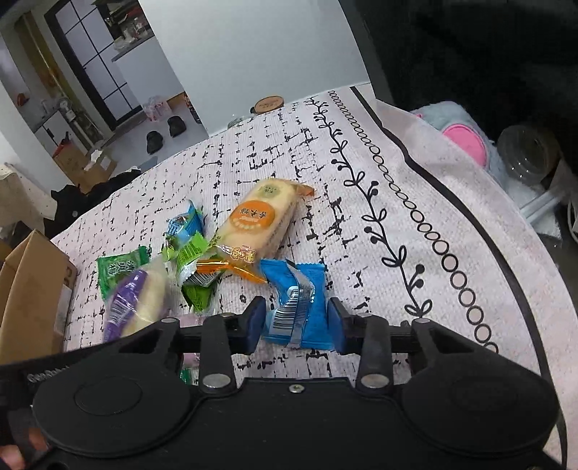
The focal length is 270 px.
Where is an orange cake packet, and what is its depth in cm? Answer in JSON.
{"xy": [256, 220], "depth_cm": 18.4}
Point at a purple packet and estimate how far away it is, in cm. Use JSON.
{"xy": [133, 303], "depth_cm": 16.9}
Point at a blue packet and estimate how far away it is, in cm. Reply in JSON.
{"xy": [296, 289], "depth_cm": 14.1}
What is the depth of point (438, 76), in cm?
17.6
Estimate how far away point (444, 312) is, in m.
0.134
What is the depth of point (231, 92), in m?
1.131
